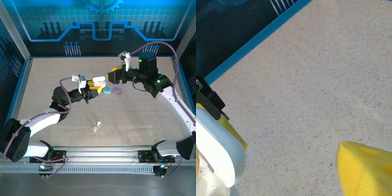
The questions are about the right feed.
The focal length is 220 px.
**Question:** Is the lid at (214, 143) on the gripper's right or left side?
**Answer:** left

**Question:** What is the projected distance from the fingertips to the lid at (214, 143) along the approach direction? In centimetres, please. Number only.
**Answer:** 1.2

